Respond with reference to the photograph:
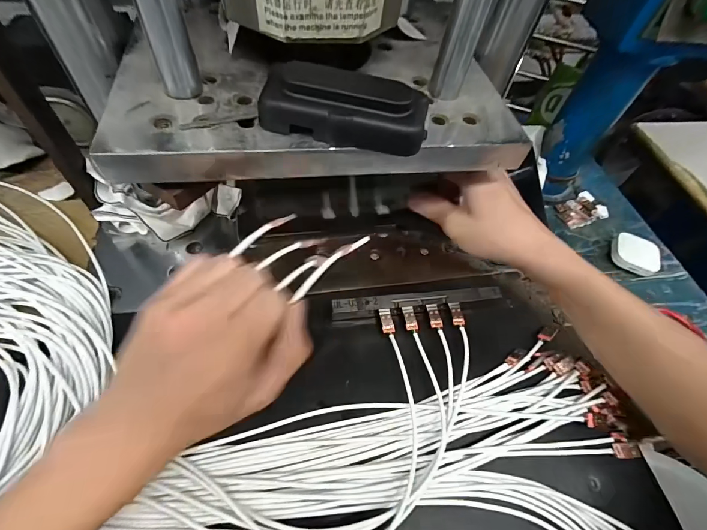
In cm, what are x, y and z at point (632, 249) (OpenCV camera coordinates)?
(33.7, -1.9, 42.1)

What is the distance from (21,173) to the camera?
43.9 cm

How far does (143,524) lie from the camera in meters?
0.22

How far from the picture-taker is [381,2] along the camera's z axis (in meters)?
0.22

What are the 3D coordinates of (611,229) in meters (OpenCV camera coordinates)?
(0.343, -0.047, 0.462)

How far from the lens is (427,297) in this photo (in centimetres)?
35.4

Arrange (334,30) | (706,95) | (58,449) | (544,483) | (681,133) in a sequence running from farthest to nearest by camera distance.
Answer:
(681,133) → (706,95) → (544,483) → (334,30) → (58,449)

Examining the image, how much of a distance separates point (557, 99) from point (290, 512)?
22.04 inches

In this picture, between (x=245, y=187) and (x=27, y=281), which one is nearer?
(x=27, y=281)

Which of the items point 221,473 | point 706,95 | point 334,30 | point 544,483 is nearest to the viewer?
point 334,30

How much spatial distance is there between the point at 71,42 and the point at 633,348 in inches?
19.15

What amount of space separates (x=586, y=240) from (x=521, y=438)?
0.900 feet

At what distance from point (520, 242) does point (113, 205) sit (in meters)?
0.39

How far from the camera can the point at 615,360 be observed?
0.29 meters

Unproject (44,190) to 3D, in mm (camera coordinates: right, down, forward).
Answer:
(-377, -91, 425)

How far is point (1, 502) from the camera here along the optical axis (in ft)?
0.56

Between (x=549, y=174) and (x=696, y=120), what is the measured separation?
3.248ft

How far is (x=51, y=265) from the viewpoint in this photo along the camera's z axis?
322mm

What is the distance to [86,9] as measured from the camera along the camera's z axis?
0.24m

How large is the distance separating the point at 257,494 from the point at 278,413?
0.06m

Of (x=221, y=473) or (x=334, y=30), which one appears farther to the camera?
(x=221, y=473)

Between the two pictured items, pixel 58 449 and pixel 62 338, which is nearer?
pixel 58 449

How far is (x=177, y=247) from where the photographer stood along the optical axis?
1.242ft
